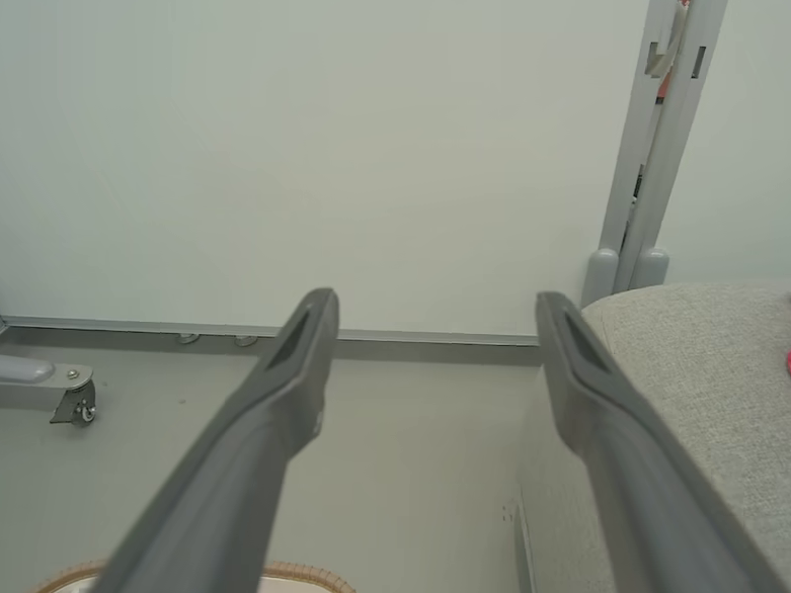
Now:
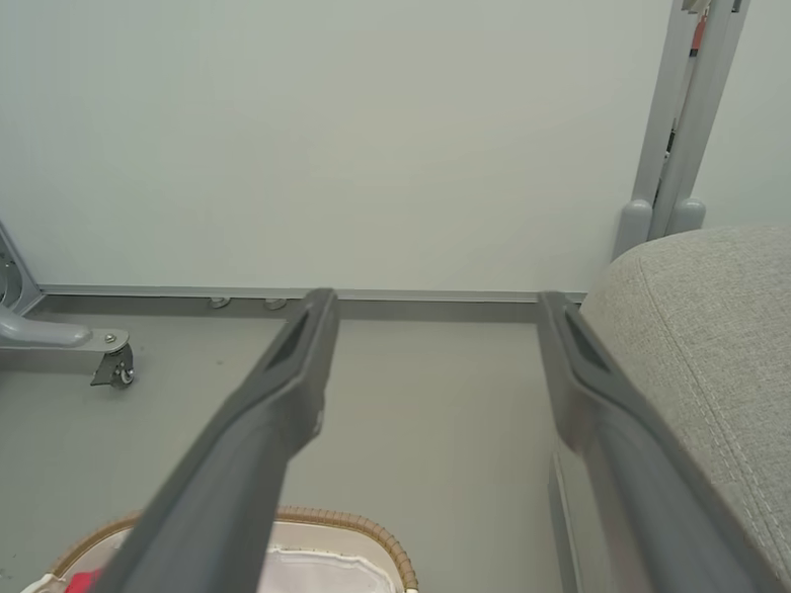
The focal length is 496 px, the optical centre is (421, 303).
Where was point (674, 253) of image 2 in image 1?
[632, 309]
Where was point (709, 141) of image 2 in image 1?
[670, 195]
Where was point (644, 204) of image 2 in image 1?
[611, 253]
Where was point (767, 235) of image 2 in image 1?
[720, 294]
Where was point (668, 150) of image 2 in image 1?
[635, 196]
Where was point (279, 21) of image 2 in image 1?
[259, 69]
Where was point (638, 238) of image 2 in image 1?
[604, 288]
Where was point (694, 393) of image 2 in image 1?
hidden
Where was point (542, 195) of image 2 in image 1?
[512, 242]
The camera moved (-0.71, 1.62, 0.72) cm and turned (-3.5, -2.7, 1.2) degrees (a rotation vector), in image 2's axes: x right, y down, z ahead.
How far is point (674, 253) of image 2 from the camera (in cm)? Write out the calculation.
Same point in image 1: (632, 309)
Lens distortion: small
Corrected for the turn = (632, 309) rotated by (3.5, 2.7, -1.2) degrees = (660, 274)
Disparity in y = 274 - 253 = 21 px
Pixels from centre = 274 - 303 = -29 px
Depth = (focal length * move down - pixels from centre * move ahead) / disparity = (496 * 1.62 - (-29) * 0.72) / 21 = (803.52 - (-20.88)) / 21 = 824.4 / 21 = 39.3 cm
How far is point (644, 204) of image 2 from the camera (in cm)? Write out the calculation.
Same point in image 1: (611, 253)
Lens distortion: small
Corrected for the turn = (611, 253) rotated by (3.5, 2.7, -1.2) degrees = (639, 217)
Disparity in y = 217 - 204 = 13 px
Pixels from centre = 217 - 303 = -86 px
Depth = (focal length * move down - pixels from centre * move ahead) / disparity = (496 * 1.62 - (-86) * 0.72) / 13 = (803.52 - (-61.92)) / 13 = 865.44 / 13 = 66.6 cm
